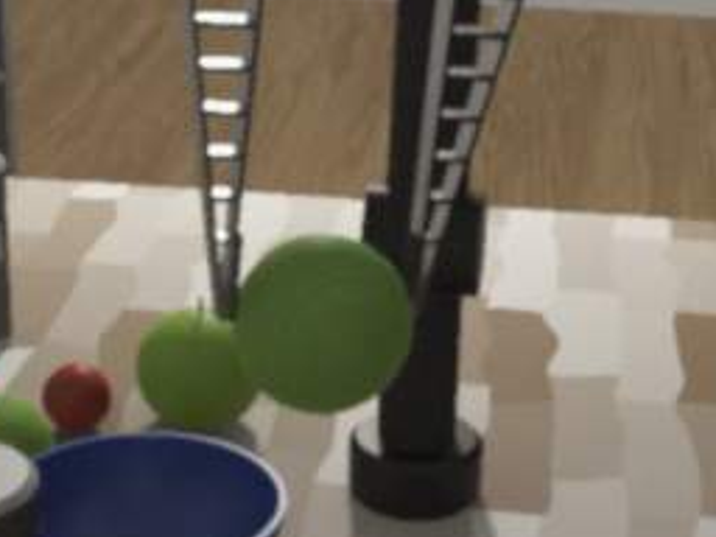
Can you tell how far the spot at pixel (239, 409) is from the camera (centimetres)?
Roughly 111.7 centimeters from the viewpoint.
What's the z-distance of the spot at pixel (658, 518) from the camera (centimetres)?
That's 105.6 centimeters.
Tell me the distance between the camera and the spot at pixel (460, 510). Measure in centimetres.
Looks like 104.9 centimeters.
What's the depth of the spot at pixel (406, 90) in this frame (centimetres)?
98.7 centimeters or so.
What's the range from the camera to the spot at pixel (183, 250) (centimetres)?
Approximately 139.1 centimeters.
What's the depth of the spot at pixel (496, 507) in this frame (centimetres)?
About 106.3 centimeters.
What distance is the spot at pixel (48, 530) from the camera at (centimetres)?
The spot at pixel (48, 530) sits about 98.9 centimeters away.
